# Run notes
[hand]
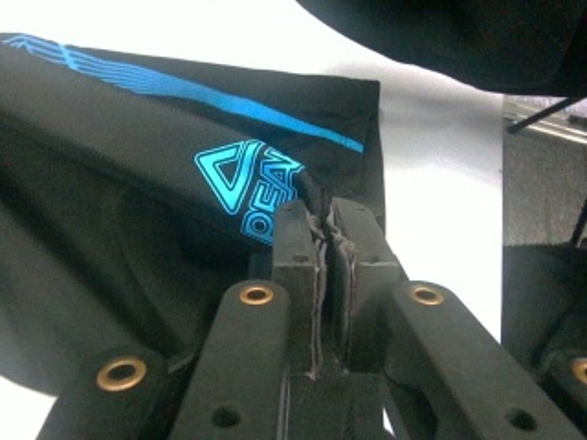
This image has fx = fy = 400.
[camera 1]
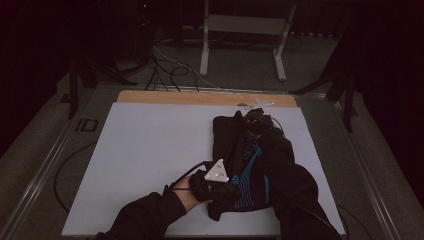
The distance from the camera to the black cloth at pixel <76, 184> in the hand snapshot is 7.9 inches.
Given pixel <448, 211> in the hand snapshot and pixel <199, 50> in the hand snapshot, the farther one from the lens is pixel <199, 50> in the hand snapshot.
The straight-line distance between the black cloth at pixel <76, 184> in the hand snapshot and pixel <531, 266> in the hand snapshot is 11.5 inches.
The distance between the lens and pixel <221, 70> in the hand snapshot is 10.8 inches.
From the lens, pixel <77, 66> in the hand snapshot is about 10.6 inches away.
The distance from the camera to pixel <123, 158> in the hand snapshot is 6.8 inches.
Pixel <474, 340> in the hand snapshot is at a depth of 2.4 inches.
